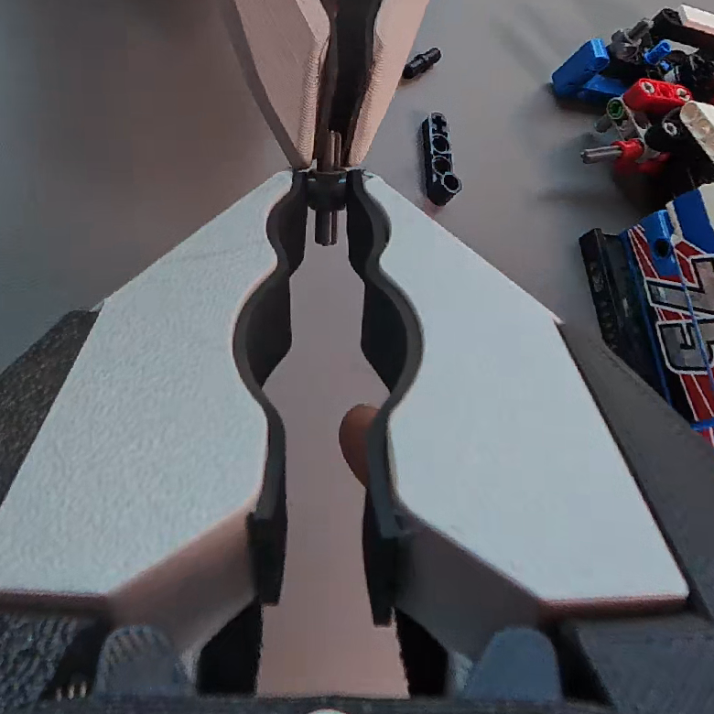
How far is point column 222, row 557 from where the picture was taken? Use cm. 7 cm.
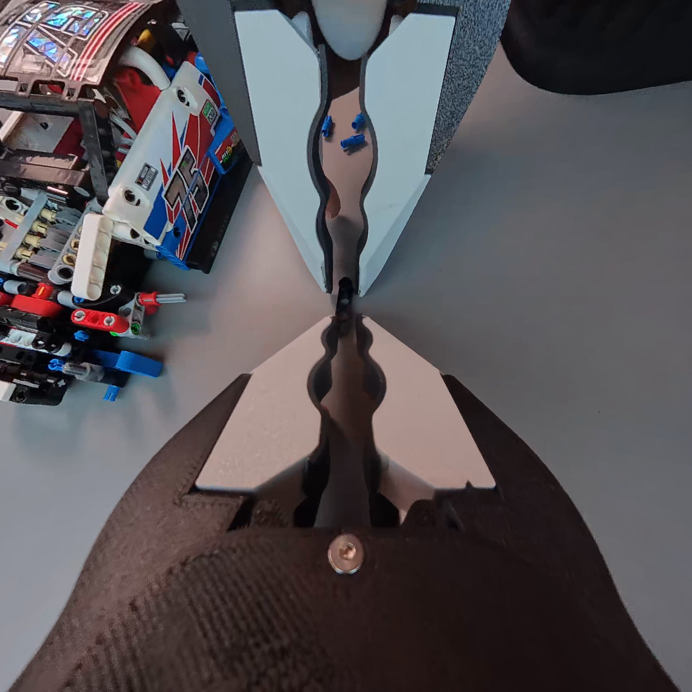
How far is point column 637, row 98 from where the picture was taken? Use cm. 18 cm.
